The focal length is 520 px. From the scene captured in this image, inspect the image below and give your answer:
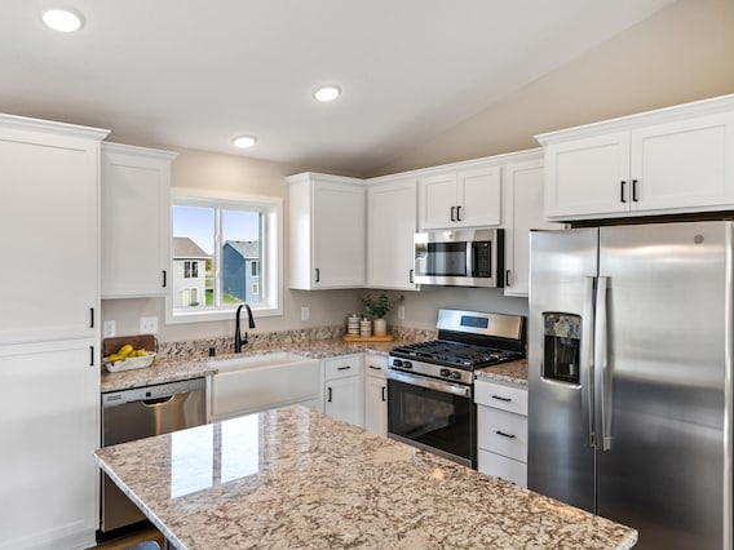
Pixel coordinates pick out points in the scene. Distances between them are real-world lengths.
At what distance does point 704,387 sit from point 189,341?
3077 mm

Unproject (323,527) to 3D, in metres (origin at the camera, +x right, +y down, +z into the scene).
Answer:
(-0.11, 0.62, 1.25)

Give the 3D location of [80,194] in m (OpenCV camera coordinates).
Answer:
(-1.53, -0.43, 2.71)

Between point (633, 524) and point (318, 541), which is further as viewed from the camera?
point (633, 524)

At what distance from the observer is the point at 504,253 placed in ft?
11.3

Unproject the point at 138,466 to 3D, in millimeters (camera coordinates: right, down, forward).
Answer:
(-719, 605, 1603)

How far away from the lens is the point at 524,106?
145 inches

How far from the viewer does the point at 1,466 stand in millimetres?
2508

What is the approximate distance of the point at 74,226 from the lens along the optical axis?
2688 mm

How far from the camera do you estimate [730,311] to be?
2.12 meters

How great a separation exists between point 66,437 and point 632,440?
2.80 m

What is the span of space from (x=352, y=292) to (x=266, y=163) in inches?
54.6

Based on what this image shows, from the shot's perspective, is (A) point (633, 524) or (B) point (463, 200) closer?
(A) point (633, 524)

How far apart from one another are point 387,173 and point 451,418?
2.29 m

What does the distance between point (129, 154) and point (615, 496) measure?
10.4 feet

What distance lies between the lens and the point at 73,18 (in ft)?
7.39

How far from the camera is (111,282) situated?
9.74 feet

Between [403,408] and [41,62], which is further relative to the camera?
[403,408]

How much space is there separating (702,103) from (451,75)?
1455mm

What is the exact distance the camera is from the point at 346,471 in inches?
62.5

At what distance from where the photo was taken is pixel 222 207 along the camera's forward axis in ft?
13.0

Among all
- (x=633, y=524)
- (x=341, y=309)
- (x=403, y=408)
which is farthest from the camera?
(x=341, y=309)

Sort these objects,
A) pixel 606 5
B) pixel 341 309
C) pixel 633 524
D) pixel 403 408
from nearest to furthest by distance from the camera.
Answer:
pixel 633 524 → pixel 606 5 → pixel 403 408 → pixel 341 309
